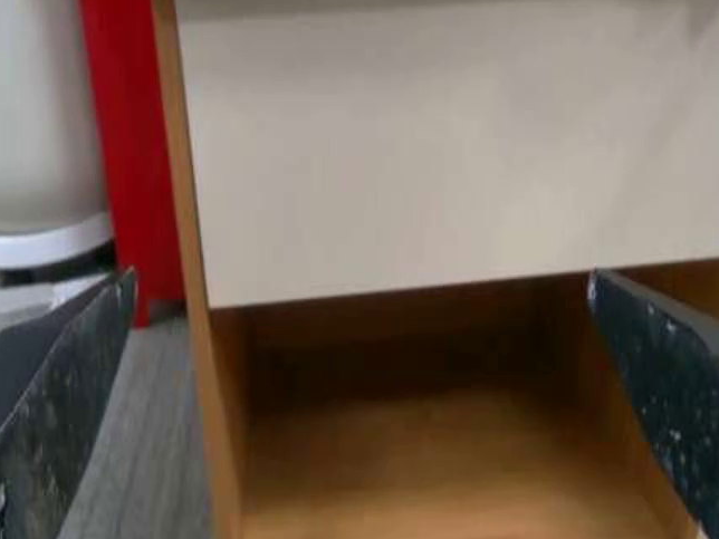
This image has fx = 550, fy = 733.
farther item, point (372, 82) vs point (469, 330): point (469, 330)
measured depth of point (401, 22) (cm): 29.4
lens-to-point (421, 369) distance (cm): 66.7
depth at point (609, 54) (cm): 31.8
point (60, 281)–point (609, 54) distance (cm): 94.3
deeper object, point (289, 209) vs point (60, 281): point (60, 281)
straight-line distance point (289, 209) to point (401, 22) (cm): 10.0
Euclidean distance point (469, 330) to point (372, 82) (cm): 46.8
